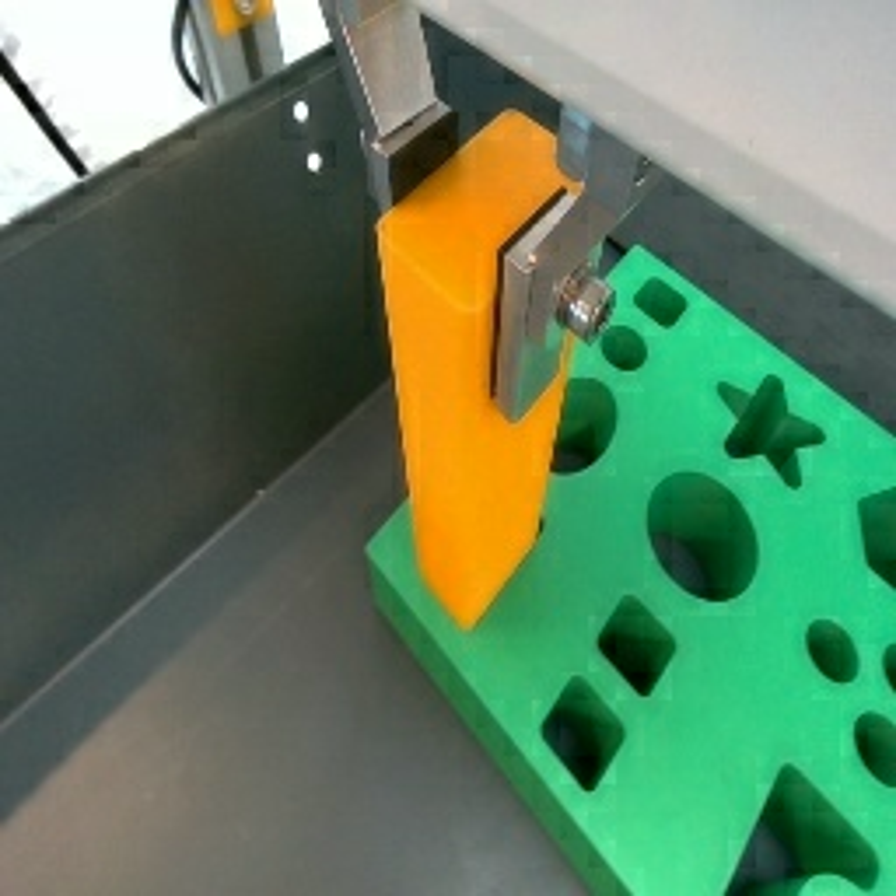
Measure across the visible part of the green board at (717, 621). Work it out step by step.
True size ≈ 23.4 cm
Opposite edges: (542, 817), (886, 434)
Size in pixels = √((886 − 542)² + (817 − 434)²) = 515 px
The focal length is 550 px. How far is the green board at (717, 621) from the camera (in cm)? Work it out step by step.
Distance = focal length × true size ÷ size in pixels = 550 × 23.4 ÷ 515 = 25.0 cm
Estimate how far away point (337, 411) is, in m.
0.342
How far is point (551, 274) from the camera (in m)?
0.115
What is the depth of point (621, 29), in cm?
7.3
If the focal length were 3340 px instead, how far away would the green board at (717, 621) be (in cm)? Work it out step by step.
Distance = focal length × true size ÷ size in pixels = 3340 × 23.4 ÷ 515 = 151.8 cm
